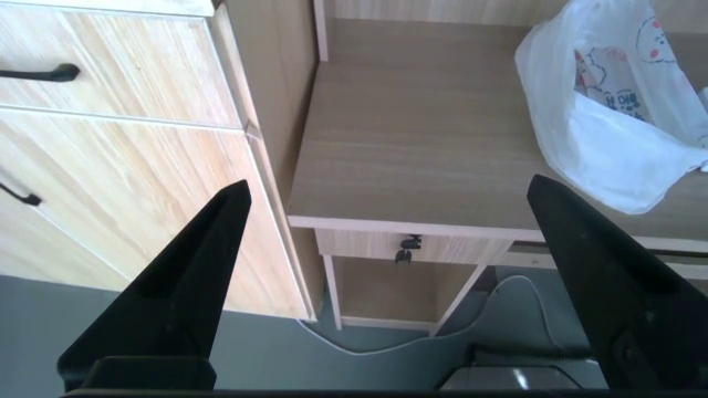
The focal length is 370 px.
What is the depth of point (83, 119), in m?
0.423
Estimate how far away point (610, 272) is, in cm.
8.9
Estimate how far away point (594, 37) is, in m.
0.582
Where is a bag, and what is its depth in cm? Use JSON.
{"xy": [620, 122], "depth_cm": 37.9}
